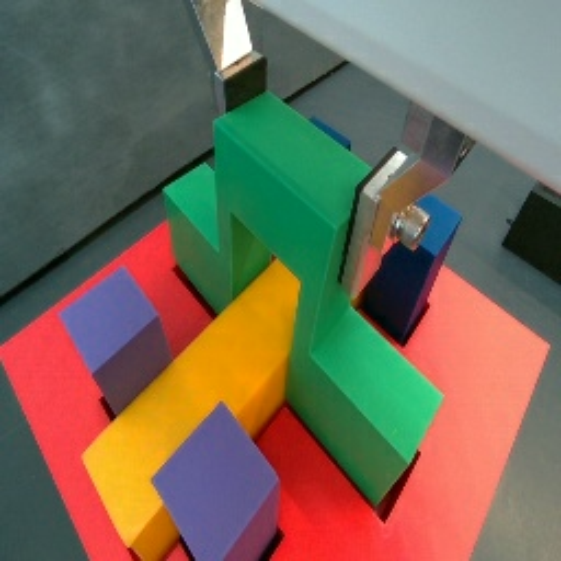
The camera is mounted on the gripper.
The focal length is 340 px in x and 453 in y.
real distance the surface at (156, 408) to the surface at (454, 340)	16.6 cm
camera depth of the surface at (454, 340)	20.0 cm
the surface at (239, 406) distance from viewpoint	14.9 cm
